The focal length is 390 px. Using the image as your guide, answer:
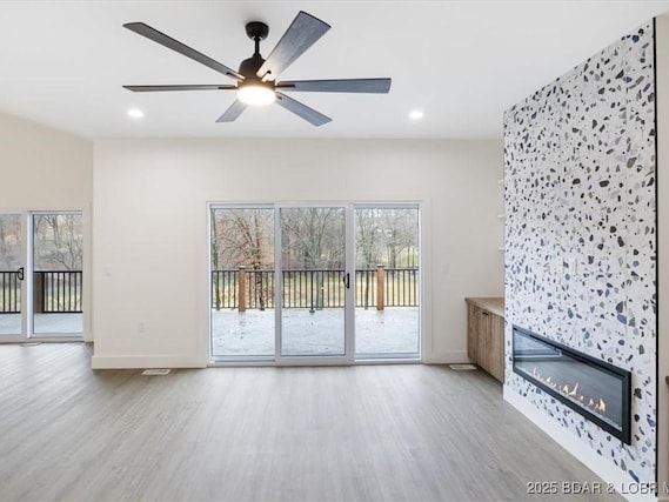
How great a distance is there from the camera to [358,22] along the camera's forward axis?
2.29 metres

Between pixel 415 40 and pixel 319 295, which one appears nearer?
pixel 415 40

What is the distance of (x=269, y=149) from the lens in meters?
4.67

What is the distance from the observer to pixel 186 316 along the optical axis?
4576mm

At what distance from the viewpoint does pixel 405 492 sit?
232cm

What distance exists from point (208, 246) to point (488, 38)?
3563 mm

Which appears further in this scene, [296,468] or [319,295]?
[319,295]

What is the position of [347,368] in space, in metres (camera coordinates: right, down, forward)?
(0.15, 1.39, 4.58)

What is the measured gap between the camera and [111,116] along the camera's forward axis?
12.4 feet

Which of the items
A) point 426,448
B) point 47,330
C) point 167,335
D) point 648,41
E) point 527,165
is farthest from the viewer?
point 47,330

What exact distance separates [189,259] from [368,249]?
221cm

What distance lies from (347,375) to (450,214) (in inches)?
90.5

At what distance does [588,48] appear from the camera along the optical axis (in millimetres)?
2538

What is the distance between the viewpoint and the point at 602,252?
2498 mm

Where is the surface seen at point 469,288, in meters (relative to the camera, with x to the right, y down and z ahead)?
(1.66, 0.47, 4.85)

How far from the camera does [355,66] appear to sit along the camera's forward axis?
2.82 meters

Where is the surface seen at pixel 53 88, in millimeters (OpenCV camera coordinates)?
(-2358, -1360, 3139)

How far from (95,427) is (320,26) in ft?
10.9

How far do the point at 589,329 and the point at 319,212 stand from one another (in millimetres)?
3046

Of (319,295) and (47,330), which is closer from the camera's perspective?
(319,295)

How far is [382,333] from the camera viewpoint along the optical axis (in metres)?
5.49

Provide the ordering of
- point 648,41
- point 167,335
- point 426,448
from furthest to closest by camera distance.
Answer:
1. point 167,335
2. point 426,448
3. point 648,41

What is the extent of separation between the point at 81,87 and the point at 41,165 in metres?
3.36
